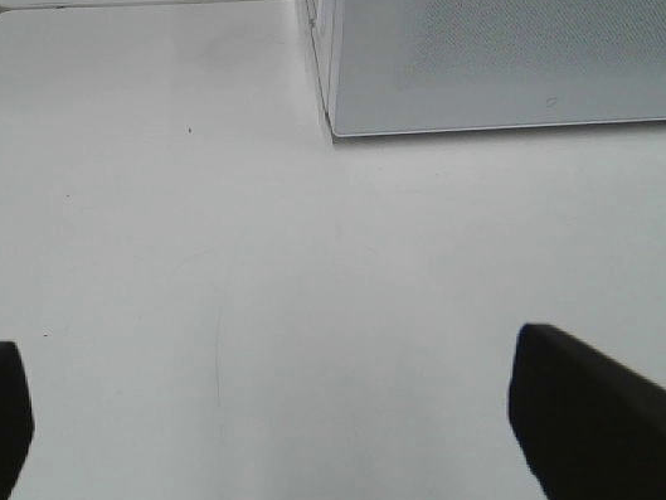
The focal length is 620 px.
Query: Is the microwave located at (418, 58) on the gripper's right or left side?
(1) left
(2) right
Result: (2)
Query: how far ahead along the gripper direction is the microwave located at (418, 58)
(1) 260 centimeters
(2) 74 centimeters
(3) 138 centimeters
(4) 39 centimeters
Result: (4)
Query: Tell me the up/down offset of the microwave located at (418, 58) relative to the end effector's line of sight in the wrist image.
(1) 5 centimeters down
(2) 5 centimeters up
Result: (2)
